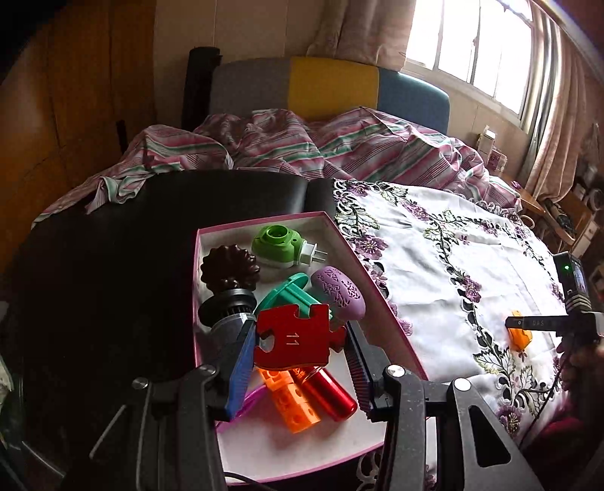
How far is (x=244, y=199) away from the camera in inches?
16.79

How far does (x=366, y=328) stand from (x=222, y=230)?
0.23 metres

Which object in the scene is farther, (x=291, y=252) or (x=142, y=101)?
(x=142, y=101)

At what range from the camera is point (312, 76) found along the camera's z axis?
29.50 inches

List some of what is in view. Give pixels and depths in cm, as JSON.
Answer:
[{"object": "orange block", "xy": [293, 402], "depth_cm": 16.0}, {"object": "brown fluted knob", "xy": [229, 269], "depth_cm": 22.6}, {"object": "striped sheet", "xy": [302, 151], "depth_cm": 63.6}, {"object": "pink-rimmed box", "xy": [381, 306], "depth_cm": 23.4}, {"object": "red cylinder", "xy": [328, 393], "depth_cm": 16.9}]

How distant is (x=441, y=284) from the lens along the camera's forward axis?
1.000 feet

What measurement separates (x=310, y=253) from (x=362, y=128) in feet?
2.12

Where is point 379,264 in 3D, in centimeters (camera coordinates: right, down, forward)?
(11.2, 0.0, 31.7)

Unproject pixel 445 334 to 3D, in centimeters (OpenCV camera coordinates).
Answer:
(18.3, 8.8, 24.1)

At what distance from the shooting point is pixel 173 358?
205 mm

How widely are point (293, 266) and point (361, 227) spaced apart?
0.15 meters

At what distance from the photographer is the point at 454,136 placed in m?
1.02

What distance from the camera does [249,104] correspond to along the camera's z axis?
32.65 inches

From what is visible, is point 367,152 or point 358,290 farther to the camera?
point 367,152

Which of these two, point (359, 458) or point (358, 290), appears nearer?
point (359, 458)

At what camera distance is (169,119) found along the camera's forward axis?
106.5cm

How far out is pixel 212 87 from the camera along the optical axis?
0.79m

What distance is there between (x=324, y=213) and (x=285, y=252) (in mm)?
105
